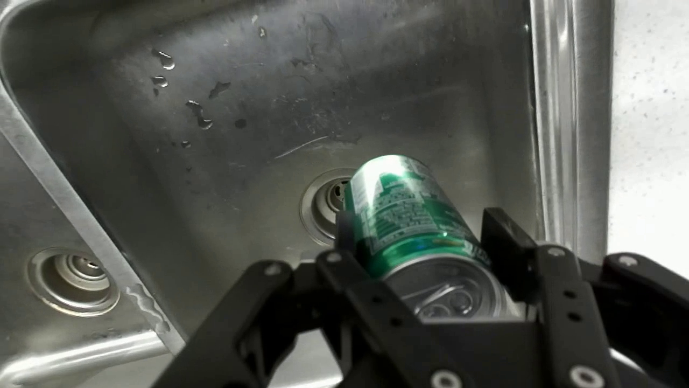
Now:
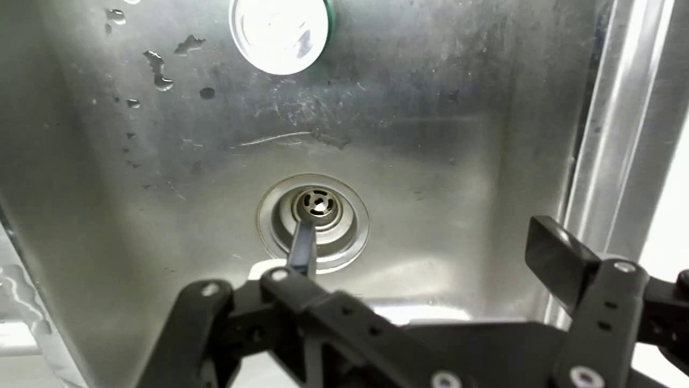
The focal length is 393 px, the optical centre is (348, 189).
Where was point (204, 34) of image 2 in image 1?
[228, 78]
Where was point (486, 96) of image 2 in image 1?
[465, 74]
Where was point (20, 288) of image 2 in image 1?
[143, 300]
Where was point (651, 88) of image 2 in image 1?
[576, 54]
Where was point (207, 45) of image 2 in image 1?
[232, 86]
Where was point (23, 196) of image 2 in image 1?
[130, 232]
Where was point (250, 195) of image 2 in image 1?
[290, 196]
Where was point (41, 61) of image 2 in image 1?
[116, 130]
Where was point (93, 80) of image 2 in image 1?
[153, 133]
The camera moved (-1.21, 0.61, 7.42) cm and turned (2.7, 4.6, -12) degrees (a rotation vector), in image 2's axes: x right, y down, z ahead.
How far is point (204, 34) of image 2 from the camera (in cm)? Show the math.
In image 1: (228, 78)
Lens distortion: small
With the camera's turn undone = (228, 78) rotated by (-2.7, -4.6, 12) degrees = (219, 69)
Disparity in y = 69 - 34 = 35 px
Pixels from centre = 69 - 189 = -120 px
Depth = (focal length * move down - pixels from centre * move ahead) / disparity = (393 * 0.61 - (-120) * 7.42) / 35 = (239.73 - (-890.4)) / 35 = 1130.13 / 35 = 32.3 cm
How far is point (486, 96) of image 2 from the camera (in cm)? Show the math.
In image 1: (465, 74)
Lens distortion: small
With the camera's turn undone = (465, 74) rotated by (-2.7, -4.6, 12) degrees = (449, 119)
Disparity in x = 449 - 486 = -37 px
Pixels from centre = 449 - 348 = 101 px
Depth = (focal length * move right - pixels from centre * move ahead) / disparity = (393 * (-1.21) - 101 * 7.42) / (-37) = (-475.53 - 749.42) / (-37) = -1224.95 / (-37) = 33.1 cm
